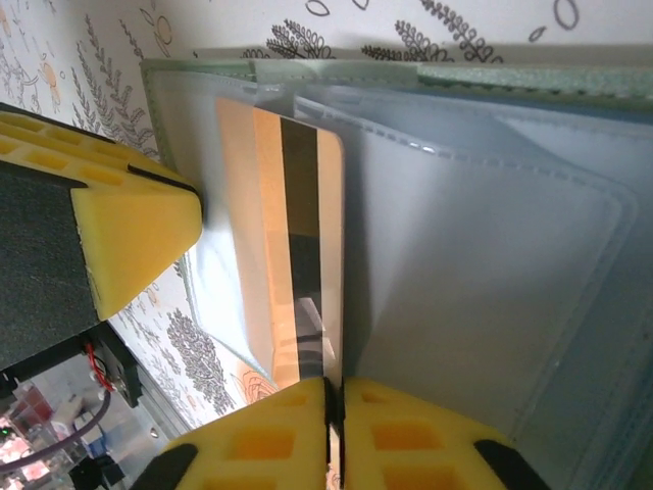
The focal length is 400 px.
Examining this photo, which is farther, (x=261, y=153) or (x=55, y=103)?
(x=55, y=103)

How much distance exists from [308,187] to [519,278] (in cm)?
4.3

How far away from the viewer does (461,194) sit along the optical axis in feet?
0.220

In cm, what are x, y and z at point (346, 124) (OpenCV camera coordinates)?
(0.3, -2.4, 7.9)

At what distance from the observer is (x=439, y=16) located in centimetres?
6.2

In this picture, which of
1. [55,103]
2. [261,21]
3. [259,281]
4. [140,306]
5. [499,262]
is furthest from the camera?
[140,306]

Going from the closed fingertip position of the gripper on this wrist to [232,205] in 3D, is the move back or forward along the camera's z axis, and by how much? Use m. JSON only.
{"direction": "forward", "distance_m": 0.023}

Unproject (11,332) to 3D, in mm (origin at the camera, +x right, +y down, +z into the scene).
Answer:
(-75, 21, 93)

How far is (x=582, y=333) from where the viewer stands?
6.2 centimetres

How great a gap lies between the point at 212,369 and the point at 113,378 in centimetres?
21.4

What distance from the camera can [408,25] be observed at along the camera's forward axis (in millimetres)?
66

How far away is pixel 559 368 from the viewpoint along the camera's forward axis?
0.219 ft

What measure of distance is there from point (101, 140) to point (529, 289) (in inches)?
5.17

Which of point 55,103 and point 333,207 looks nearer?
point 333,207

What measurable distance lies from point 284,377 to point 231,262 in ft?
0.134

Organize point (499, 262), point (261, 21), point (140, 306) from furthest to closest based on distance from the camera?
point (140, 306) → point (261, 21) → point (499, 262)

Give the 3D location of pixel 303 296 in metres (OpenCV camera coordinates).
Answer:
(-0.006, 0.013, 0.097)

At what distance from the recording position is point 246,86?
0.322 ft

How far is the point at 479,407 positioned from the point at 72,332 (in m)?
0.098

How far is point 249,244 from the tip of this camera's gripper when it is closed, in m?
0.048

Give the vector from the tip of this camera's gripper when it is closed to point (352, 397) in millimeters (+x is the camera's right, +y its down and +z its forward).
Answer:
(3, -5, -14)

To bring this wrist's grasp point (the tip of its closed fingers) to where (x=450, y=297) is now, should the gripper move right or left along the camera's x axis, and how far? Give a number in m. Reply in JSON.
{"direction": "right", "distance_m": 0.022}

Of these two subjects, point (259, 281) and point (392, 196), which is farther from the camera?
point (259, 281)

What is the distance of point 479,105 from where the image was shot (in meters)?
0.061

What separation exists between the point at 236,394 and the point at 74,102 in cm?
15.8

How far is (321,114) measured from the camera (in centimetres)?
8.3

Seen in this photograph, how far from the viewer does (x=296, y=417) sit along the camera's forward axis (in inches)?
2.81
